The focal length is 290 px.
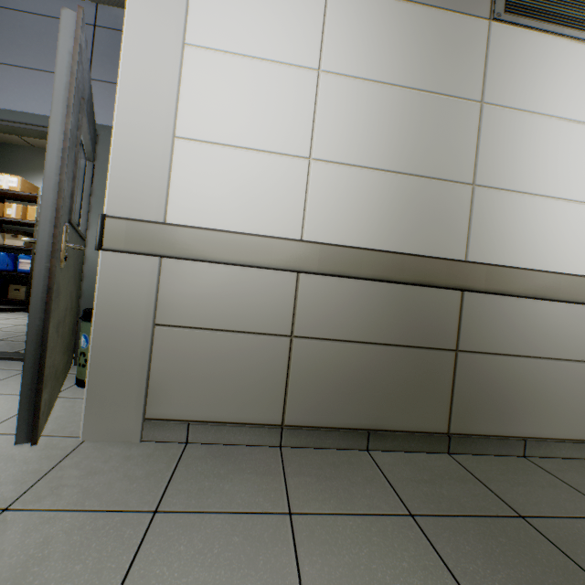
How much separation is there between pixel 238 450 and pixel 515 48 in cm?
286

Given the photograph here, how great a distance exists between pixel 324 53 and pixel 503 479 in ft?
8.20

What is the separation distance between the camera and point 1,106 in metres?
2.58

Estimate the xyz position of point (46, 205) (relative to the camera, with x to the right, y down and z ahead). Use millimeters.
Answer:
(-1137, -403, 1350)

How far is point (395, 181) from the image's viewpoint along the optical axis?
5.59 ft

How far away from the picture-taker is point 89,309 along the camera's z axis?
2.22 metres

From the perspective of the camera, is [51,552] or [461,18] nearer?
[51,552]

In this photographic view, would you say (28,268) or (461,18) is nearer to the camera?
(461,18)

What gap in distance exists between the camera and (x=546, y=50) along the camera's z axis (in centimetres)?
181

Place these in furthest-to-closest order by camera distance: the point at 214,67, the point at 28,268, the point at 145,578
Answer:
the point at 28,268 → the point at 214,67 → the point at 145,578

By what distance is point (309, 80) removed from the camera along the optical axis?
1639mm

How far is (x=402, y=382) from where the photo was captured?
172 centimetres

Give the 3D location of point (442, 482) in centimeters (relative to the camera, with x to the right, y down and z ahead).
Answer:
(74, 94, 144)

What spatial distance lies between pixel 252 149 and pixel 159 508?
169 cm

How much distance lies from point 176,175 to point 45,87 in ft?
7.43

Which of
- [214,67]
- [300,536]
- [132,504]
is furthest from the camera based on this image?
[214,67]

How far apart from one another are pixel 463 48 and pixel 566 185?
105cm

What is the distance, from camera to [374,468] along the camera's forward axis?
59.1 inches

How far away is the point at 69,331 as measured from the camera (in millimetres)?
2086

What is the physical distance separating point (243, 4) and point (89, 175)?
1.71 meters

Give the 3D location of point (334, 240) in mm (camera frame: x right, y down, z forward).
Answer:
(236, -293, 1662)

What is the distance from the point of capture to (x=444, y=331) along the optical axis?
5.73 ft

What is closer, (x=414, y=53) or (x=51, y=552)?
(x=51, y=552)
